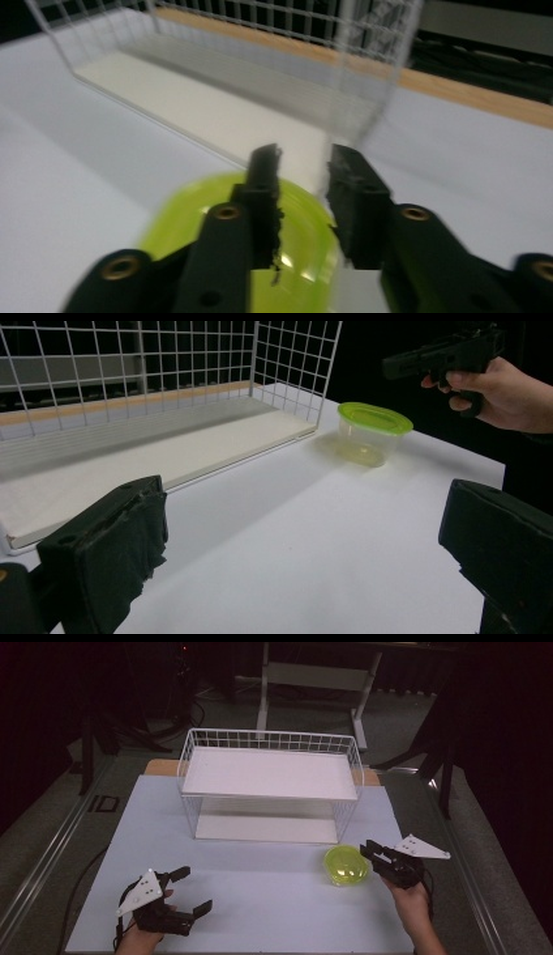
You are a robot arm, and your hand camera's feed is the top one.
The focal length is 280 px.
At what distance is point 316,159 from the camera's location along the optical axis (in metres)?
0.260

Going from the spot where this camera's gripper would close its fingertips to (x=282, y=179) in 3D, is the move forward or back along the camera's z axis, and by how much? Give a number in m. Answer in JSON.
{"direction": "forward", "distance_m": 0.128}

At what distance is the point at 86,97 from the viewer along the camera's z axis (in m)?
0.371

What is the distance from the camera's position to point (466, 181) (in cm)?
25.5

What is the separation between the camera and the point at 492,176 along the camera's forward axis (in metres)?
0.260

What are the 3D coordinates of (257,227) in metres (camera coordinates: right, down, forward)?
(-0.005, 0.020, 0.078)

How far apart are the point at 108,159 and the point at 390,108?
12.48 inches

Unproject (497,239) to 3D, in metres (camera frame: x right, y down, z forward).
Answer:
(0.169, 0.064, 0.215)

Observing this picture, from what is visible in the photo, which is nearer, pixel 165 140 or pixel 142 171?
pixel 142 171

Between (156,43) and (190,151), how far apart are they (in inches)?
10.39

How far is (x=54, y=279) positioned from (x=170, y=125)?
0.170m

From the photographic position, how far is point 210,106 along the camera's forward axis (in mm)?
326

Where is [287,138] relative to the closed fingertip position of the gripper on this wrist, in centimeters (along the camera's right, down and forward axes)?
(0.3, -2.4, 17.0)

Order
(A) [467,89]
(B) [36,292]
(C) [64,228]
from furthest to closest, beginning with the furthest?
1. (A) [467,89]
2. (C) [64,228]
3. (B) [36,292]

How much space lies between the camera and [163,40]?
46.1 centimetres

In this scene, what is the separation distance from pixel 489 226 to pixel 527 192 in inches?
2.41

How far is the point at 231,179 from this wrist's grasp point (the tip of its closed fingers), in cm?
15.4

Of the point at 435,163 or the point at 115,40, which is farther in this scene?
the point at 115,40

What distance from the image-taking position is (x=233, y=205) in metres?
0.074

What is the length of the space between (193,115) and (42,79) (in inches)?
10.63

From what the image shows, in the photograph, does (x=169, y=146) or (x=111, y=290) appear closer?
(x=111, y=290)

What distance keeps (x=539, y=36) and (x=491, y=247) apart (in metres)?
1.303

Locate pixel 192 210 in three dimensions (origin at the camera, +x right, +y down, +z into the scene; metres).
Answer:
(-0.070, 0.045, 0.236)

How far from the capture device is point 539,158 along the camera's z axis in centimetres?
27.5

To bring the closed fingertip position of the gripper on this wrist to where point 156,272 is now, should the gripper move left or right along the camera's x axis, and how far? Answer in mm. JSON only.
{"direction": "left", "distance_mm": 35}

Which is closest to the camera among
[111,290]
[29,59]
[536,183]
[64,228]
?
[111,290]

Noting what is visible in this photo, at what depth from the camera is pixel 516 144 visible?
0.291 metres
